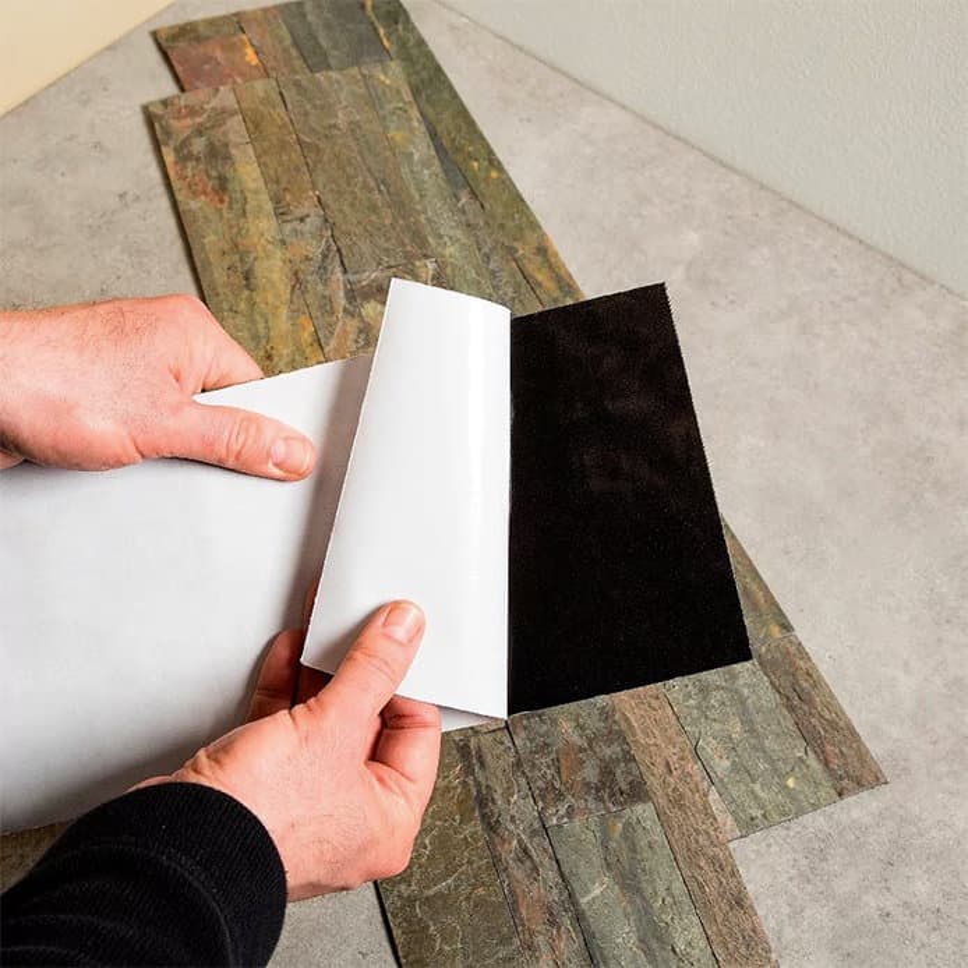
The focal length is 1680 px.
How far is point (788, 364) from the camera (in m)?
0.875
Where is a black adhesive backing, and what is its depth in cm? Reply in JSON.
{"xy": [610, 511], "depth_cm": 63.9}
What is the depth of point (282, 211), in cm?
93.0
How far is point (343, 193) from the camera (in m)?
0.938
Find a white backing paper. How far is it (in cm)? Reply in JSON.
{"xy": [428, 497], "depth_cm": 62.1}
